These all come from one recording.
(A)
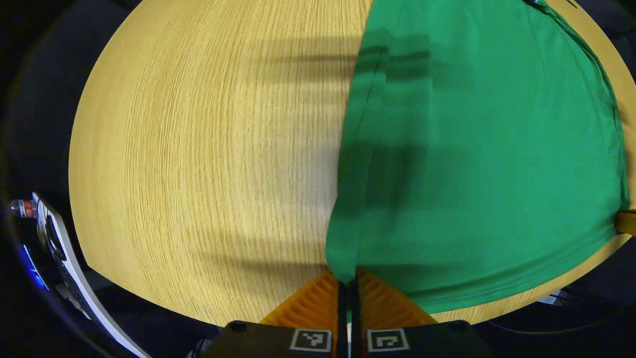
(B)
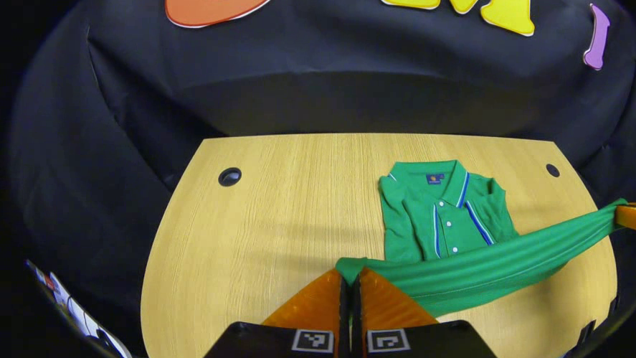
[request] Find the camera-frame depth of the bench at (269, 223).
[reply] Roughly 40.6 centimeters
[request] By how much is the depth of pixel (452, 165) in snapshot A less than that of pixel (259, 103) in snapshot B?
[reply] 31.9 centimeters
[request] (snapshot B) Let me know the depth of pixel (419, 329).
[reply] Roughly 6.2 centimeters
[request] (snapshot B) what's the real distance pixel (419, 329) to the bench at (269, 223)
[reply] Roughly 36.7 centimeters
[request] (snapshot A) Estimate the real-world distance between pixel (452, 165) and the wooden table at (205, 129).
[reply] Roughly 17.1 centimeters
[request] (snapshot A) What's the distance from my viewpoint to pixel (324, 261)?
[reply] Roughly 14.0 centimeters
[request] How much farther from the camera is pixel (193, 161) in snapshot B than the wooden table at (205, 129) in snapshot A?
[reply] 38.9 centimeters
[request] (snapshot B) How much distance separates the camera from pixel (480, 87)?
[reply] Roughly 36.1 centimeters
